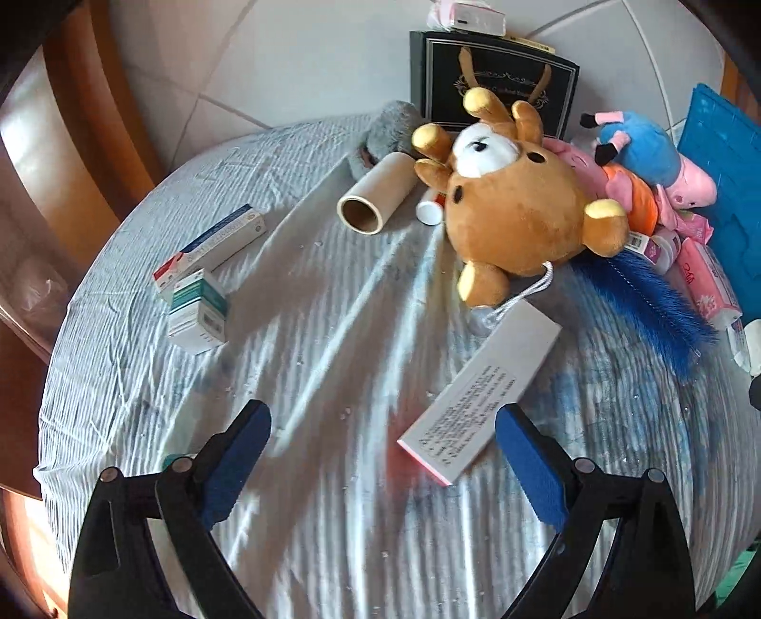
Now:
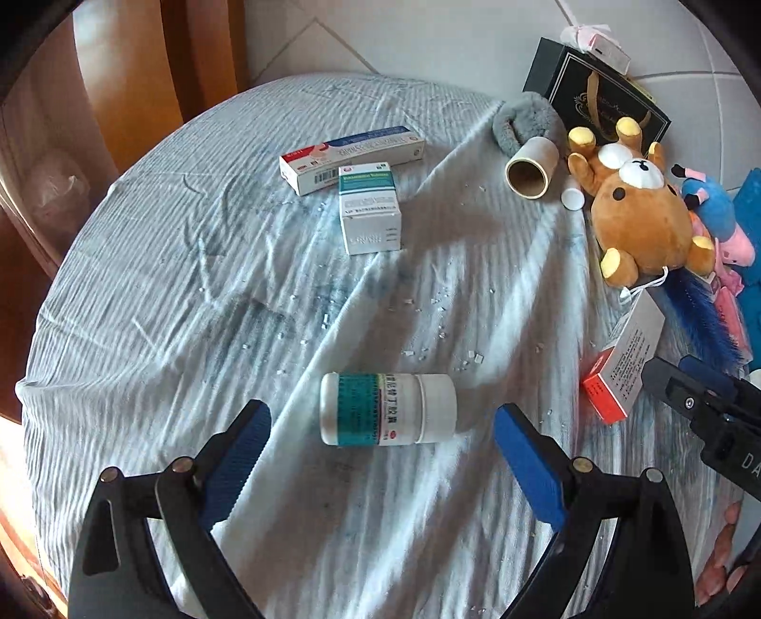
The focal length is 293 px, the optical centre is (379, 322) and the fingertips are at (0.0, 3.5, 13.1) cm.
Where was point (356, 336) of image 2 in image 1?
[190, 425]
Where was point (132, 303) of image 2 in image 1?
[88, 408]
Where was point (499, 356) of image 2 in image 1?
[296, 429]
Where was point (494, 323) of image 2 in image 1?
[297, 396]
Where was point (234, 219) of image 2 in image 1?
[134, 335]
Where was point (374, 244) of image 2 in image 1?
[204, 345]
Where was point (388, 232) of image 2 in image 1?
[203, 336]
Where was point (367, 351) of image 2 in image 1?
[200, 434]
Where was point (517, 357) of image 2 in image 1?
[316, 427]
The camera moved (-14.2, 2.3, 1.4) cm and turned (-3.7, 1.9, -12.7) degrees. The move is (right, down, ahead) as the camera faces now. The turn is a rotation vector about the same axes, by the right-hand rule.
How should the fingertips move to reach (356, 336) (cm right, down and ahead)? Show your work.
Match in image 1: (190, 425)
Lens distortion: too large to triangulate
Depth by eye ≈ 15.3 cm
Right of the camera = (x − centre x) × depth / focal length = (356 − 379) × 15.3 / 293 = -1.2 cm
Down from the camera = (y − centre y) × depth / focal length = (336 − 322) × 15.3 / 293 = 0.7 cm
From the fingertips = (right, down, depth) − fingertips = (-1.2, 0.7, 15.3) − (0.0, 3.5, 13.1) = (-1.2, -2.8, 2.2) cm
Between the fingers? no
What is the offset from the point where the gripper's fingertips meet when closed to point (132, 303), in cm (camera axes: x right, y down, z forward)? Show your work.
Match in image 1: (88, 408)
Lens distortion: too large to triangulate
Depth by eye ≈ 15.6 cm
Right of the camera ≈ -18.0 cm
Down from the camera ≈ -1.4 cm
From the fingertips = (right, down, depth) − fingertips = (-18.0, -1.4, 15.6) − (0.0, 3.5, 13.1) = (-18.0, -4.9, 2.5) cm
Between the fingers? no
